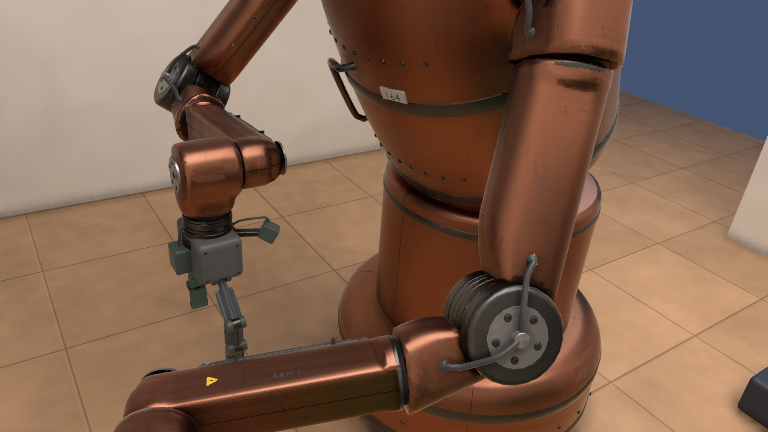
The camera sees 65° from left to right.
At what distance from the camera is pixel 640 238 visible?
1.873 meters

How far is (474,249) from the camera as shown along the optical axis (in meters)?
0.926

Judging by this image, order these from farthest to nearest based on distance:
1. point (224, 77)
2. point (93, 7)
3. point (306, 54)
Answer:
point (306, 54)
point (93, 7)
point (224, 77)

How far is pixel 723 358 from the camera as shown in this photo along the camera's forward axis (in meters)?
1.397

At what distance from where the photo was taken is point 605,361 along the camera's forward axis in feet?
4.446

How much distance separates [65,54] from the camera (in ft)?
5.230

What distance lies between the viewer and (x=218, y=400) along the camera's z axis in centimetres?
55.2

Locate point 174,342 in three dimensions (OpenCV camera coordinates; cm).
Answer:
(-45.1, 27.2, 129.7)

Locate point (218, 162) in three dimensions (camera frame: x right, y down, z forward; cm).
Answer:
(-20.1, -6.5, 73.3)

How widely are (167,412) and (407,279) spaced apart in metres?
0.545

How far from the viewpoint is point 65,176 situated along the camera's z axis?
1.732 m

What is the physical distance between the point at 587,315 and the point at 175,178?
81.3cm

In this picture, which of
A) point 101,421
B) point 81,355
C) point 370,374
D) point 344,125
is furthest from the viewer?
point 344,125

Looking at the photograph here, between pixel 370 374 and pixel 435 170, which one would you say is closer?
pixel 370 374

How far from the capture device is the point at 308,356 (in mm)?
594

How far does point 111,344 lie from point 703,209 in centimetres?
189.7

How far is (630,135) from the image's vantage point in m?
2.713

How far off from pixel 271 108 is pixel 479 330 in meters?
1.573

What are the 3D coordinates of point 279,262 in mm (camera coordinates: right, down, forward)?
(-277, 123, 1598)

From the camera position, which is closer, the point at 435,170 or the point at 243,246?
the point at 435,170

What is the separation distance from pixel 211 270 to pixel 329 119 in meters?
1.433

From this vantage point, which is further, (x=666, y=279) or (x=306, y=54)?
(x=306, y=54)

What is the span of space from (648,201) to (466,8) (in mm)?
1685
